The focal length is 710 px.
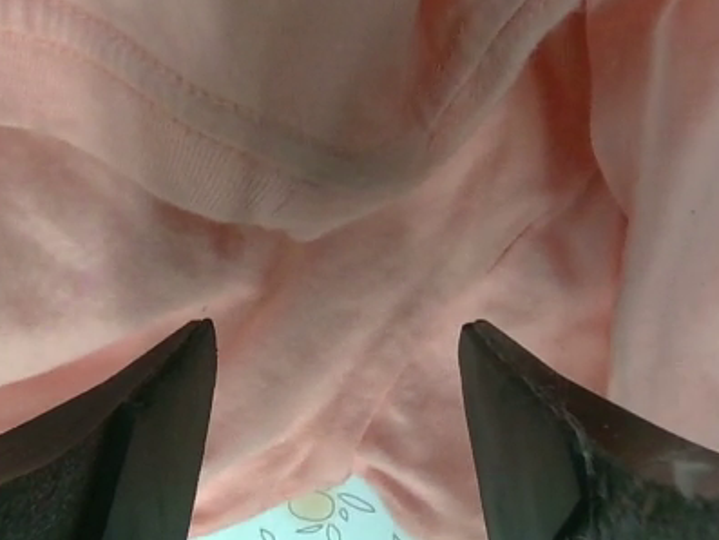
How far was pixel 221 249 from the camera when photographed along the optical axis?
0.155 m

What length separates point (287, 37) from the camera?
0.394ft

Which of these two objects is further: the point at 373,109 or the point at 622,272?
the point at 622,272

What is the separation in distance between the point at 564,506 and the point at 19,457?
6.4 cm

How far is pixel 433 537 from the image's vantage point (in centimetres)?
20.4

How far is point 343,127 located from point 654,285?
3.00 inches

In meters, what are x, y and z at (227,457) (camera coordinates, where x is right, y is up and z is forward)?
(-0.033, -0.047, 0.179)

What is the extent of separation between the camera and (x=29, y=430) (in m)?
0.091

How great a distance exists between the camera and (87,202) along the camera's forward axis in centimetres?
14.8

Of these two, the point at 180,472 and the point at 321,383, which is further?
the point at 321,383

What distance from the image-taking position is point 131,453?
9.3 cm

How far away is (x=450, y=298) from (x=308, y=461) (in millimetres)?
61

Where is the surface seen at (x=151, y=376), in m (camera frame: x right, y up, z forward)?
(-0.033, -0.017, 0.112)

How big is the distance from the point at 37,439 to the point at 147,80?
65mm

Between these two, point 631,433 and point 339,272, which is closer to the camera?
point 631,433

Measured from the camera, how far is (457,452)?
0.192m

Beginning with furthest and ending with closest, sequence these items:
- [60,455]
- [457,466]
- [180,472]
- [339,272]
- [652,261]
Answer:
[457,466] > [339,272] > [652,261] > [180,472] > [60,455]

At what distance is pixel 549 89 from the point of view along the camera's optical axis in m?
0.147

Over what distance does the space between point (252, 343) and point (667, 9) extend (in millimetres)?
118

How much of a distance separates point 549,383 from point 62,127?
0.335ft

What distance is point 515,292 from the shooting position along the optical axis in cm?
17.3

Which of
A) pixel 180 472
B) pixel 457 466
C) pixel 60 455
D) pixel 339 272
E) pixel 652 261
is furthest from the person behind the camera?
pixel 457 466

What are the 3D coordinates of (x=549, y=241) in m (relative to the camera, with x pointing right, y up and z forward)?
(0.044, 0.007, 0.167)
